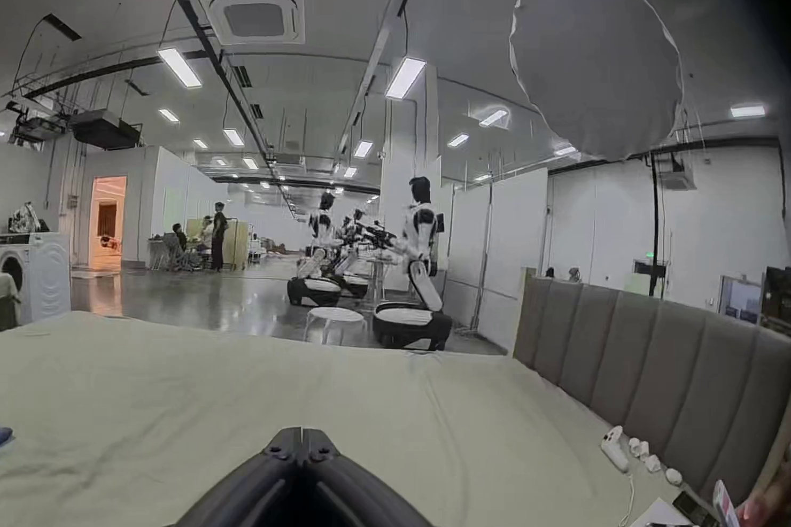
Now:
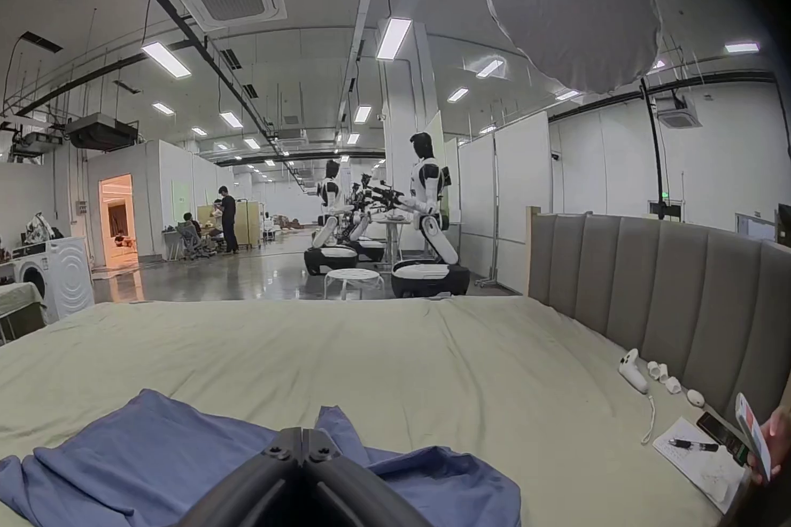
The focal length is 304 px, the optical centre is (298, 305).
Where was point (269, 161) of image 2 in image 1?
[264, 183]
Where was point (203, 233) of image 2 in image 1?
[188, 247]
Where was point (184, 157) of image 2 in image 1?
[181, 168]
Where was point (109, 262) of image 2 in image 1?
[91, 261]
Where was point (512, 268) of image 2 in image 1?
[495, 319]
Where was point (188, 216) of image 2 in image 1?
[177, 227]
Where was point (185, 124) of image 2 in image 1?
[188, 134]
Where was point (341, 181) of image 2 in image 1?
[334, 214]
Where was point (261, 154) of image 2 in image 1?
[257, 175]
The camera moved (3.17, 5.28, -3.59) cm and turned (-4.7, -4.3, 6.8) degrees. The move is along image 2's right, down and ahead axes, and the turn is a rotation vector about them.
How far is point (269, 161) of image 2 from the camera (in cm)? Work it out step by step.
Match in image 1: (264, 183)
Lens distortion: too large to triangulate
Depth by eye ≈ 774.4 cm
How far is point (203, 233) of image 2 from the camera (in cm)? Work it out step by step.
Match in image 1: (188, 247)
Lens distortion: small
Corrected for the turn = (188, 247) rotated by (4.7, 4.3, -6.8) degrees = (204, 235)
Parallax in y = 235 - 233 = 2 px, too small to triangulate
Depth by eye ≈ 714.9 cm
